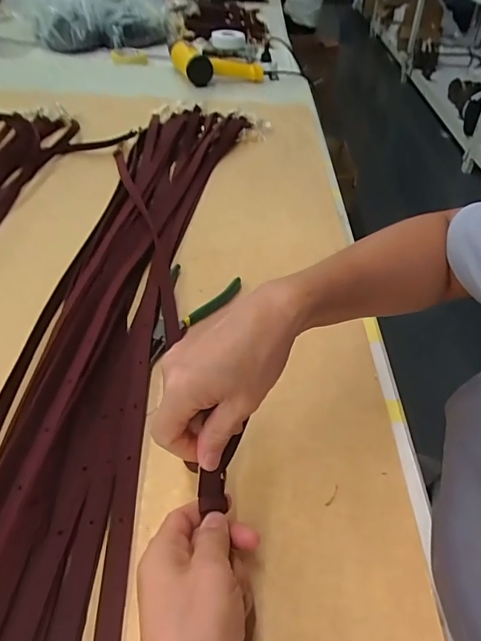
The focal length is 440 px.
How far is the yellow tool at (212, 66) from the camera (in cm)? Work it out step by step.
Opposite edges: (169, 52), (263, 81)
Actual size parallel to the image plane ≈ 27.1 cm
Size in the image = sqrt((263 - 169)^2 + (81 - 52)^2) = 98 px
Depth = focal length * actual size / size in the image = 440 * 27.1 / 98 = 121.7 cm
